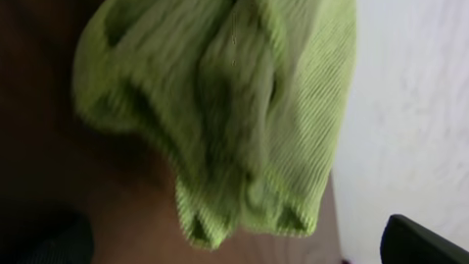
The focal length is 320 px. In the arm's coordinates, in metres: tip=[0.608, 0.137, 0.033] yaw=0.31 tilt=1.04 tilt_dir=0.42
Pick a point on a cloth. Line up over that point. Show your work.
Cloth: pixel (214, 58)
Spot straight below the gripper: (129, 187)
Gap right in the picture ≈ 0.006 m
Gap up in the picture ≈ 0.049 m
Picture right, in the arm's axes = (cos(yaw), sin(yaw)) = (cos(0.31), sin(0.31)) = (0.952, 0.305)
Picture up, in the arm's axes = (-sin(yaw), cos(yaw)) = (-0.305, 0.952)
Move = gap right × picture right + gap up × picture up = 0.006 × (0.952, 0.305) + 0.049 × (-0.305, 0.952) = (-0.009, 0.048) m
Target = tip + move = (0.608, 0.137) + (-0.009, 0.048) = (0.599, 0.185) m
Distance to move = √((-0.009)² + 0.048²) = 0.049 m
Lined up before the move (within 0.02 m)? 0.049 ≥ 0.02, so no
